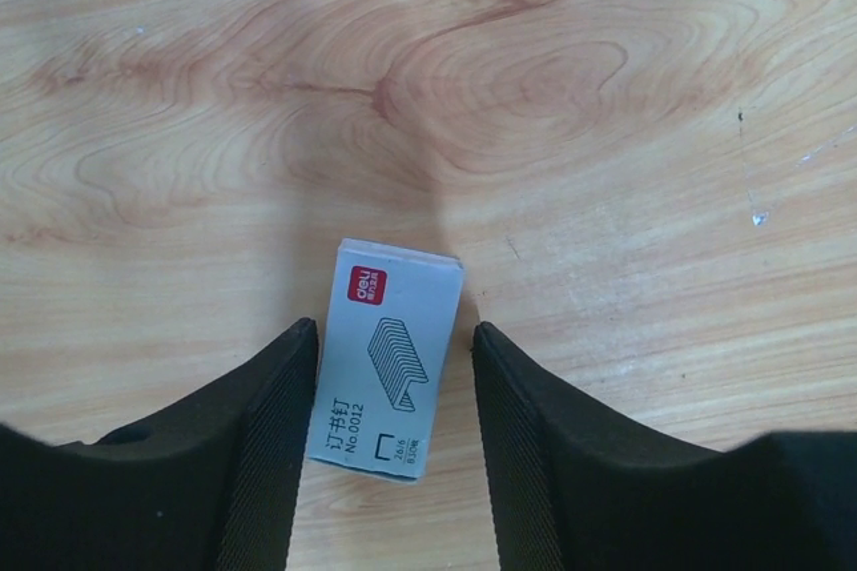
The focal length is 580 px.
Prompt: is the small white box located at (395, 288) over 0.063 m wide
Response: No.

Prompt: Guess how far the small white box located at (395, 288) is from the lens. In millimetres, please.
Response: 135 mm.

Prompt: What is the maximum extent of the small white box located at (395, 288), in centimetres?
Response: 5.7 cm.

